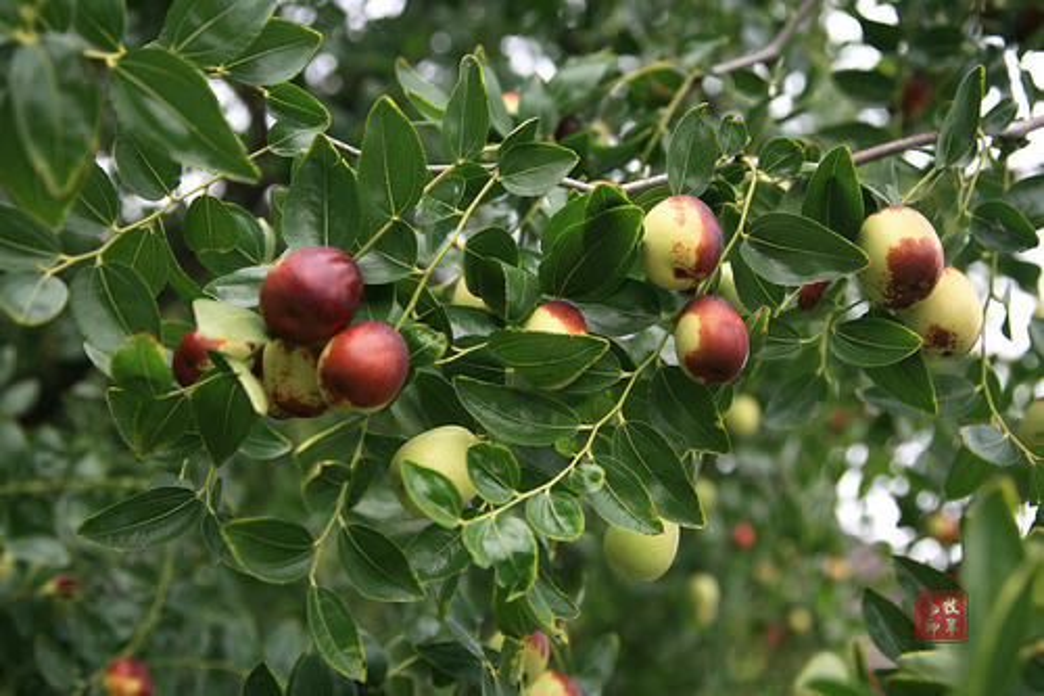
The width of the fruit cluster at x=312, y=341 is 6.0 cm.
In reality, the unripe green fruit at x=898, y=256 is 2.2 cm wide.
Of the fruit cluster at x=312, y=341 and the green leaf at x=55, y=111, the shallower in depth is the green leaf.
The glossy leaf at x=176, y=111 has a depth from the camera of 32.1 cm.
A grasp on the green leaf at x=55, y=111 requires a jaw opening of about 2.0 cm.
